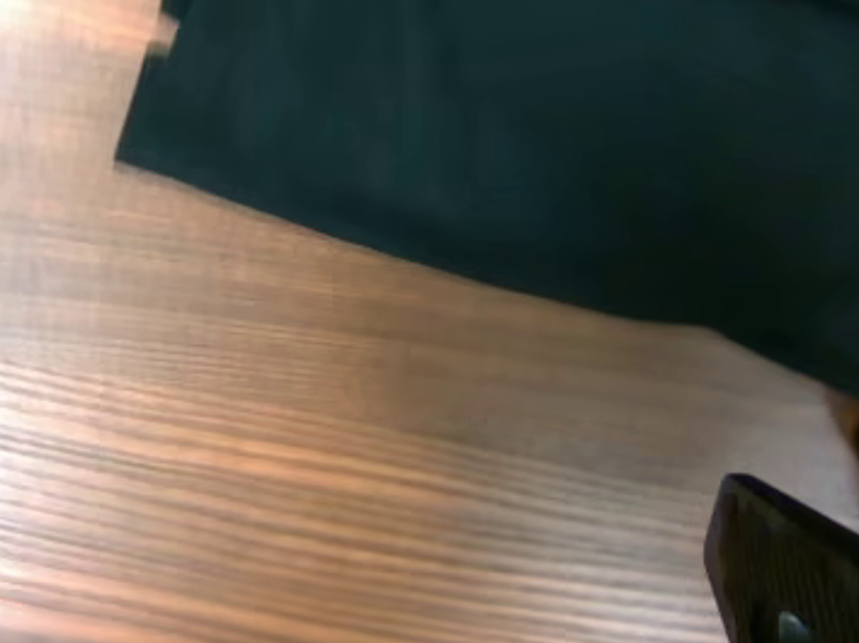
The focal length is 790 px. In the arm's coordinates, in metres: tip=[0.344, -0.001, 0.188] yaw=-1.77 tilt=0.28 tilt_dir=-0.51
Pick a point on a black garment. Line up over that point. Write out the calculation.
Black garment: at (649, 52)
Where the gripper would land: (282, 225)
Offset right in the picture ≈ 0.134 m
Offset up in the picture ≈ 0.065 m
Picture right, in the arm's axes = (cos(yaw), sin(yaw)) = (cos(-1.77), sin(-1.77)) = (-0.198, -0.980)
Picture up, in the arm's axes = (-sin(yaw), cos(yaw)) = (0.980, -0.198)
Move = offset right × picture right + offset up × picture up = 0.134 × (-0.198, -0.980) + 0.065 × (0.980, -0.198) = (0.037, -0.144) m
Goal = tip + move = (0.344, -0.001) + (0.037, -0.144) = (0.381, -0.145) m
Length of the move = √(0.037² + (-0.144)²) = 0.149 m
Lined up already (within 0.02 m)? 0.149 ≥ 0.02, so no
